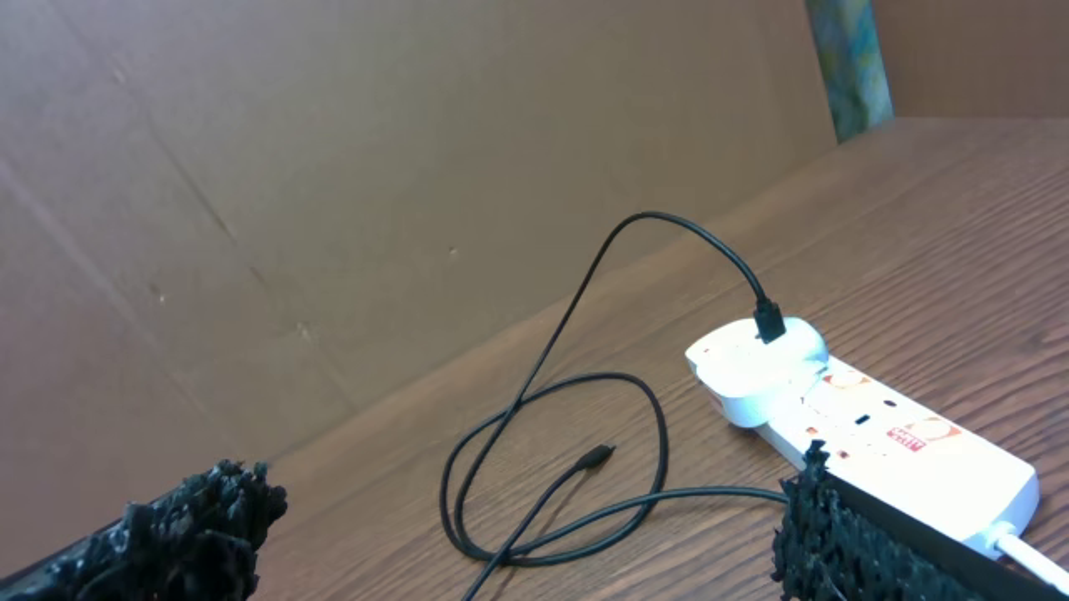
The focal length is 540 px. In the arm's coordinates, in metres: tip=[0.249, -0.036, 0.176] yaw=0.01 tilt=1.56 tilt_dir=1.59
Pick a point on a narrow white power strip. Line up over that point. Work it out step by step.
Narrow white power strip: pixel (792, 393)
Where the gripper would land: below the picture
Error right in the picture: about 0.082 m
Error up in the picture: about 0.179 m
Picture right, in the arm's axes = (cos(yaw), sin(yaw)) = (cos(0.01), sin(0.01)) = (1.000, 0.010)
Picture up, in the arm's axes = (-sin(yaw), cos(yaw)) = (-0.010, 1.000)
Move = error right * picture right + error up * picture up = 0.082 * (1.000, 0.010) + 0.179 * (-0.010, 1.000) = (0.080, 0.180) m
New position = tip + move = (0.249, -0.036) + (0.080, 0.180) = (0.329, 0.144) m
Length of the move = sqrt(0.080^2 + 0.180^2) = 0.197 m
Already lined up (within 0.02 m)? 0.197 >= 0.02, so no
